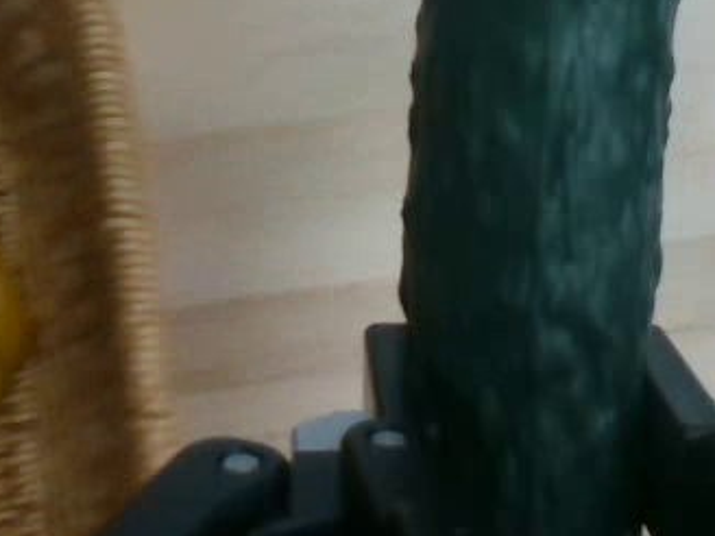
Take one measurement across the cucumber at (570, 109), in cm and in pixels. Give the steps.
Actual size ~ 3.0 cm
Endpoints: (413, 95), (669, 118)
Apparent size = sqrt((669 - 413)**2 + (118 - 95)**2) = 257 px
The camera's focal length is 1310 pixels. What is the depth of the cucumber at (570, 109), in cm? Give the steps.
Distance from the camera = focal length * actual size / apparent size = 1310 * 3.0 / 257 = 15.3 cm
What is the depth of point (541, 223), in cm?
14.5
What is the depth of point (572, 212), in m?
0.14
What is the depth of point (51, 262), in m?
0.35
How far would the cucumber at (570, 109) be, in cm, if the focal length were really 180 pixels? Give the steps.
Distance from the camera = focal length * actual size / apparent size = 180 * 3.0 / 257 = 2.1 cm
